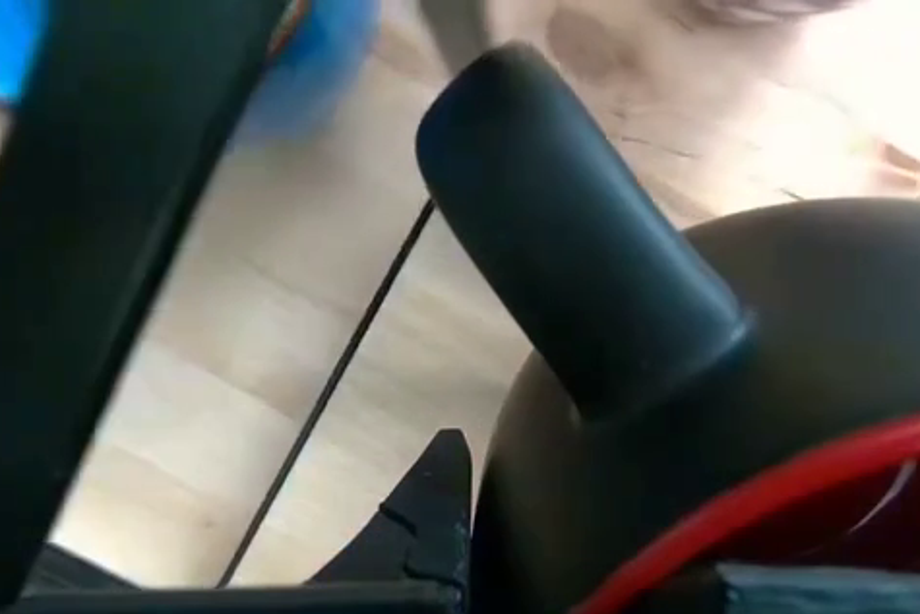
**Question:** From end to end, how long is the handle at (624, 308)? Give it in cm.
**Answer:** 4.3 cm

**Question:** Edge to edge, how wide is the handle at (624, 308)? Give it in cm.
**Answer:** 2.0 cm

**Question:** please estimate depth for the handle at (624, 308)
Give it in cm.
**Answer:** 7.0 cm

